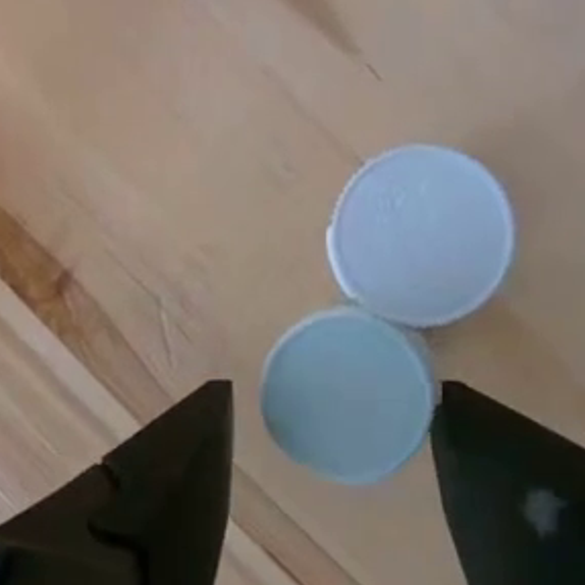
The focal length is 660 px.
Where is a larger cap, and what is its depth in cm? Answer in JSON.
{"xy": [420, 235], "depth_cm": 9.7}
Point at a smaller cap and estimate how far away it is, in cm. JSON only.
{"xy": [343, 394], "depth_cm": 9.9}
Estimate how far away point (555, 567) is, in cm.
6.8
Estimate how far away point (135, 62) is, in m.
0.170
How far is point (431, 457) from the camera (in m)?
0.168
